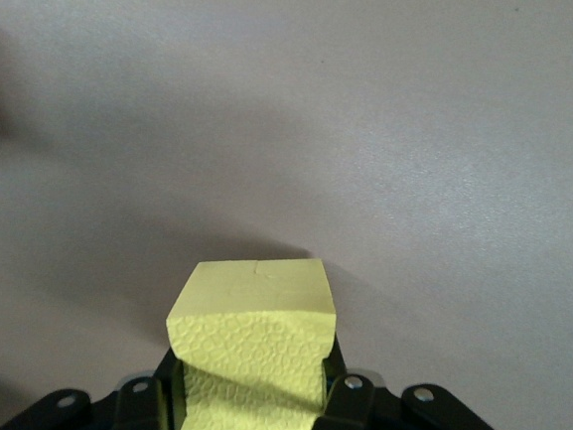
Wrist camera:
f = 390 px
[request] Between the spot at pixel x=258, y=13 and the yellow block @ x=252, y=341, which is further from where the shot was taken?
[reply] the spot at pixel x=258, y=13
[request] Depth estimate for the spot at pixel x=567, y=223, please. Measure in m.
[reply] 0.194 meters
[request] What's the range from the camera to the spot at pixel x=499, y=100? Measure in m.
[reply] 0.185 meters
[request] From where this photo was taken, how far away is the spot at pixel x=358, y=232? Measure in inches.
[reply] 7.7 inches
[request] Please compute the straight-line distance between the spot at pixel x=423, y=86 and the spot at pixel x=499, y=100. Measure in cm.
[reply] 3.7 centimeters
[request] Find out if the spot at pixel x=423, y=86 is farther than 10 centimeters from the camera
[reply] yep
